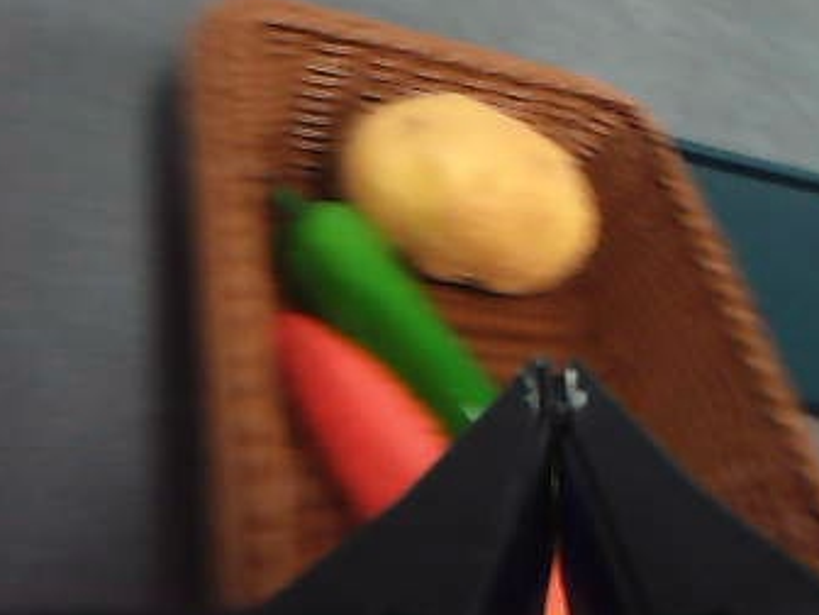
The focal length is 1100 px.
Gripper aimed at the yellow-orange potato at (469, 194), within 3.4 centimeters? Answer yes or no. No.
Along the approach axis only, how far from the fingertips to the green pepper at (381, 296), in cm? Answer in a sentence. The green pepper at (381, 296) lies ahead of the gripper tips, along the gripper axis, by 19.4 centimeters.
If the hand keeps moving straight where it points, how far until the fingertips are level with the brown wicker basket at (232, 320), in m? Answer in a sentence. In the pointing direction, the distance still to close between the jaws and the brown wicker basket at (232, 320) is 0.132 meters.
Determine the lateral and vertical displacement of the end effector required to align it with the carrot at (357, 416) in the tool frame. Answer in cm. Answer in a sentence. Move the gripper 5.6 centimeters to the left and 10.2 centimeters down.
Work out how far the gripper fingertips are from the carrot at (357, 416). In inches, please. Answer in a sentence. Measured from the fingertips, the carrot at (357, 416) is 7.6 inches away.
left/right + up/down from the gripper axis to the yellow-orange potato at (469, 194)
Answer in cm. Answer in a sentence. It's 2.8 centimeters to the left and 6.2 centimeters down in the gripper's frame.
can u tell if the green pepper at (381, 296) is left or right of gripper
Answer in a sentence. Horizontally, the green pepper at (381, 296) is offset from the gripper to the left.
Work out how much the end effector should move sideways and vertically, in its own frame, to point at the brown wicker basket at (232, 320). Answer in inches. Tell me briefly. Go 3.2 inches to the left and 2.4 inches down.
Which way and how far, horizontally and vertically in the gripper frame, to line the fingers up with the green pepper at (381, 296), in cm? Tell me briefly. You'd move 5.4 centimeters to the left and 8.4 centimeters down.
